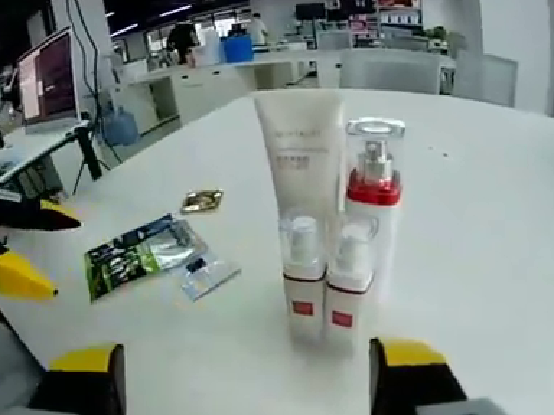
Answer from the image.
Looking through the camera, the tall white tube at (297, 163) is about 20.7 cm away.
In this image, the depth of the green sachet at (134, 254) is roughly 35.9 cm.
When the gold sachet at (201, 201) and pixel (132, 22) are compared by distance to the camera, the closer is the gold sachet at (201, 201).
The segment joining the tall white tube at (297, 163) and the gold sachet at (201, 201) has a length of 29.1 cm.
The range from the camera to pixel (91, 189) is 57.3 cm.
